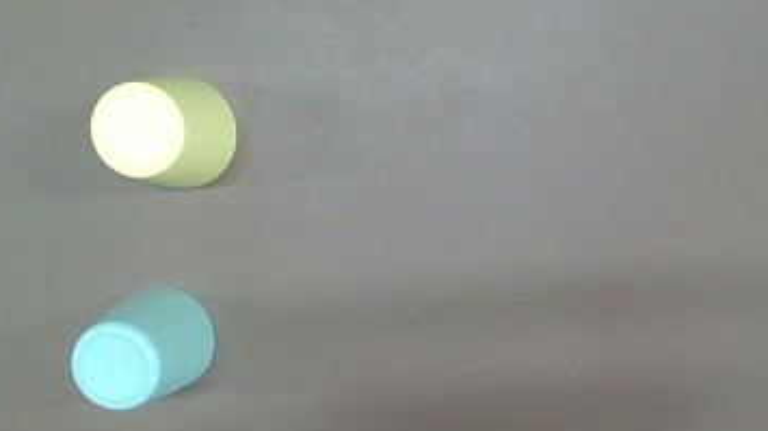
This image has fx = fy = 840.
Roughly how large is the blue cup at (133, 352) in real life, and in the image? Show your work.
Physical size ~ 10.0 cm
Edges: (75, 382), (207, 316)
Size in the image = sqrt((207 - 75)**2 + (382 - 316)**2) = 148 px
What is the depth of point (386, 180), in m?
0.58
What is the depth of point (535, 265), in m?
0.59
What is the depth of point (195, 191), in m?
0.58
